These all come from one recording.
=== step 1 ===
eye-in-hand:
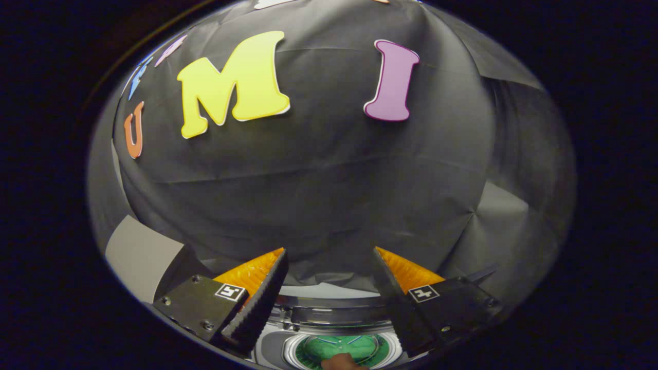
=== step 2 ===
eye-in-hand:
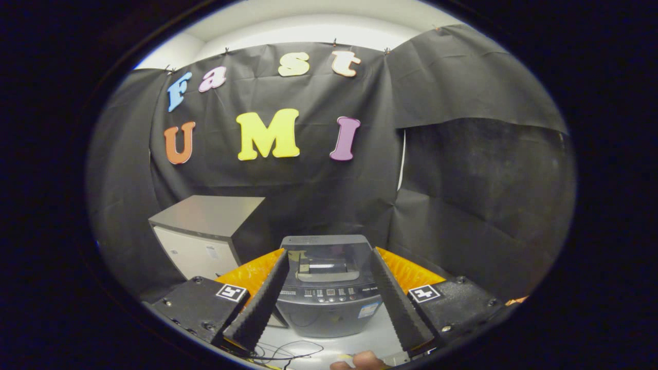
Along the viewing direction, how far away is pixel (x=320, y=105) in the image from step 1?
345 mm
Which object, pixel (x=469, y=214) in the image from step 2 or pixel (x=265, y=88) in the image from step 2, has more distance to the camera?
pixel (x=265, y=88) in the image from step 2
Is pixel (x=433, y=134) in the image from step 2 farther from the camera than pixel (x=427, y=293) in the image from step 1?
yes
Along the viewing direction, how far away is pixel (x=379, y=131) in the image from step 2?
897 mm
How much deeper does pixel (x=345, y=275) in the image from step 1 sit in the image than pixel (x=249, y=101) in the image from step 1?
476 mm
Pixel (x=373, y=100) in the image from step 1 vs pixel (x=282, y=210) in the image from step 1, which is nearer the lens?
pixel (x=373, y=100) in the image from step 1
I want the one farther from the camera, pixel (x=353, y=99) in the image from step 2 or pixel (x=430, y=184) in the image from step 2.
pixel (x=353, y=99) in the image from step 2
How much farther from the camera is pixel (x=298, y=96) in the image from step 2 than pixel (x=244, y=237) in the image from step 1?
177 mm
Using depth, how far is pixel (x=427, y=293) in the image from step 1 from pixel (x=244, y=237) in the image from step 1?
699 mm
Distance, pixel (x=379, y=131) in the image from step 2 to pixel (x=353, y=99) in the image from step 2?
273 mm
